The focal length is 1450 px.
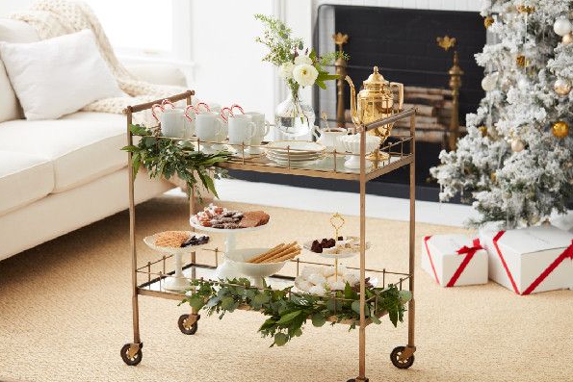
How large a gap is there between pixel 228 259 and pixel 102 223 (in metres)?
2.24

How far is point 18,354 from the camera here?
4.74 metres

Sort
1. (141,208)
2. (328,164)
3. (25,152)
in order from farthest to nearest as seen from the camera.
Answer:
(141,208) → (25,152) → (328,164)

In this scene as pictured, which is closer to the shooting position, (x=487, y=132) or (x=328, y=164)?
(x=328, y=164)

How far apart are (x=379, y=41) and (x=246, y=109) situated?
85cm

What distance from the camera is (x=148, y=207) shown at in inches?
281

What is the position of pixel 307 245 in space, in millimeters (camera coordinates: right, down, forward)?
(66, 172, 4537)

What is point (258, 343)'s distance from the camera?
484cm

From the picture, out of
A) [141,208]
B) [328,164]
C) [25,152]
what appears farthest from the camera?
[141,208]

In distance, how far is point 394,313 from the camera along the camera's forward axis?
4271 mm

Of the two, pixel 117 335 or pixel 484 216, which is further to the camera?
pixel 484 216

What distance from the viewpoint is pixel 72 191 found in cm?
596

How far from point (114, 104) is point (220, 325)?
2.03 meters

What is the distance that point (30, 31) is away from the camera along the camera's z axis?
22.7ft

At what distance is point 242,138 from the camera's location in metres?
4.38

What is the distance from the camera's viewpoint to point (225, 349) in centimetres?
476

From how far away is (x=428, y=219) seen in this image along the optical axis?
22.3 feet

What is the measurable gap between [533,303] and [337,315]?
1.34 m

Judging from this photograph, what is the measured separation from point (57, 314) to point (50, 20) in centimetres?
223

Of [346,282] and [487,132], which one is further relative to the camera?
[487,132]

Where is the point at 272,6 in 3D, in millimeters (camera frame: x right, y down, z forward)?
(-76, -971, 7622)

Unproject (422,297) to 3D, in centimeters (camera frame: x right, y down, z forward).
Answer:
(51, 40, 543)

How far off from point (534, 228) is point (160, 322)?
163cm
